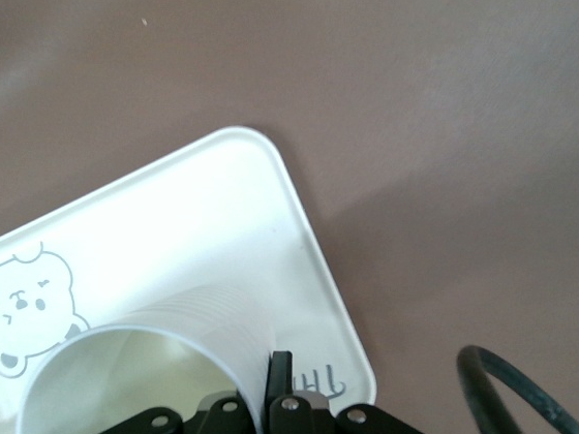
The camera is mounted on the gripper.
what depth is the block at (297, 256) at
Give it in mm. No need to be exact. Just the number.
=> No block in this image.
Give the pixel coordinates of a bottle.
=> Not visible.
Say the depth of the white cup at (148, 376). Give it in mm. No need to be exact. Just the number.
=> 171
